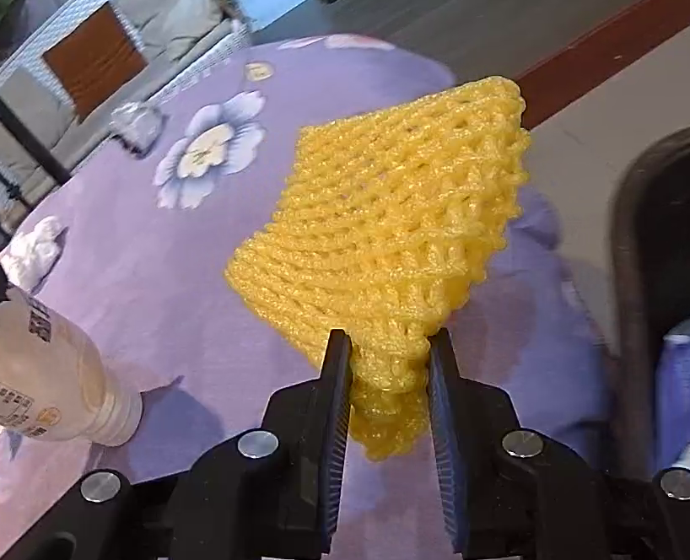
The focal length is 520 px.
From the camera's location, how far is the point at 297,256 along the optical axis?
5.82 inches

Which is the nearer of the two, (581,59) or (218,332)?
(218,332)

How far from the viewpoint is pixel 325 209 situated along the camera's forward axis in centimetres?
14.5

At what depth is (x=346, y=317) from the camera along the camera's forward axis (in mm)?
124

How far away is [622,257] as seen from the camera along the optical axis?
225 millimetres

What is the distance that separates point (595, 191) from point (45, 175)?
176.9 cm

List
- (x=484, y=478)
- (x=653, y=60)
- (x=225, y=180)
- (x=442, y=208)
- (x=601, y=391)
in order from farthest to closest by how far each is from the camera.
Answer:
(x=653, y=60) → (x=225, y=180) → (x=601, y=391) → (x=442, y=208) → (x=484, y=478)

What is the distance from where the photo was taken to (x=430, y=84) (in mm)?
386

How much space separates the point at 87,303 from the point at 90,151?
4.271ft

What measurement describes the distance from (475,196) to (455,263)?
0.02 metres

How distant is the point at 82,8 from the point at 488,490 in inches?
89.65

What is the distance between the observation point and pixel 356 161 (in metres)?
0.14

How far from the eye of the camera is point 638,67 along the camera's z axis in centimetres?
114.6

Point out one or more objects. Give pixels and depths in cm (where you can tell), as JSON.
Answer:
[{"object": "black trash bin", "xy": [642, 213], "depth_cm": 24.5}, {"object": "yellow foam net", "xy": [396, 231]}]

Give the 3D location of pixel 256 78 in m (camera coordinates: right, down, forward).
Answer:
(-0.094, -0.204, 0.499)

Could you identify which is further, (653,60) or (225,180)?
(653,60)

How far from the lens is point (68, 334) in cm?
22.4

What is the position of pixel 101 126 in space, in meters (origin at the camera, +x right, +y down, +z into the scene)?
(-0.853, -0.505, 1.607)
